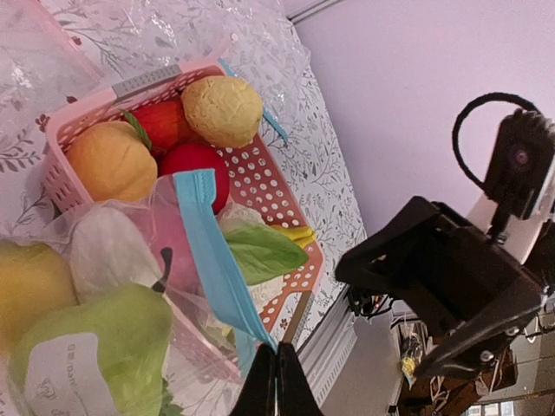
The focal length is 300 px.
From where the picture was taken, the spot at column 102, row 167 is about 0.177 m away.
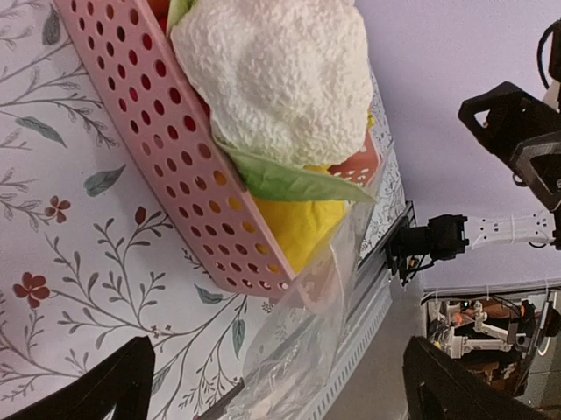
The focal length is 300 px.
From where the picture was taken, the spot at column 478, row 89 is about 0.594 m away.
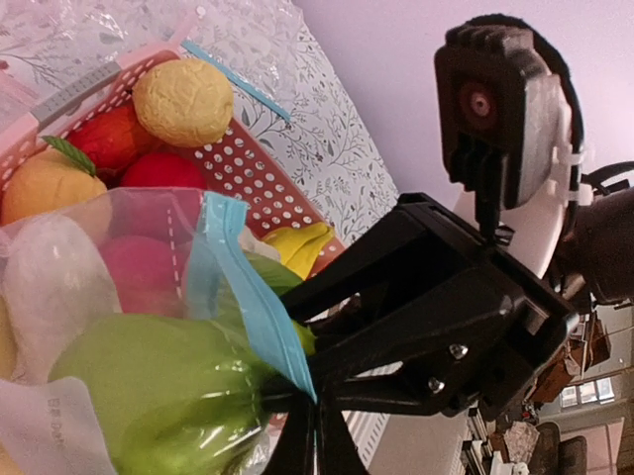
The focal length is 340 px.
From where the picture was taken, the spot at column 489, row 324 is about 0.093 m away.
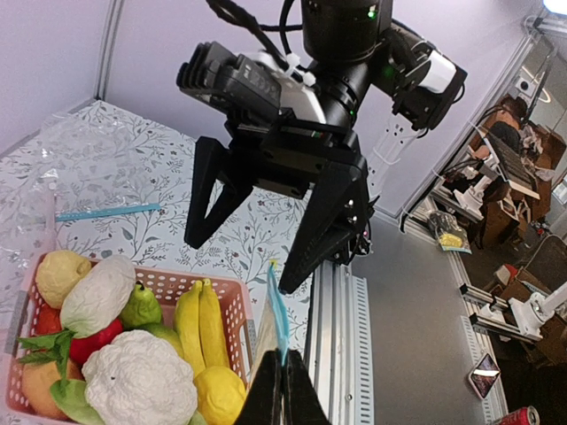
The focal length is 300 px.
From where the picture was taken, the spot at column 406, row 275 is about 0.723 m away.
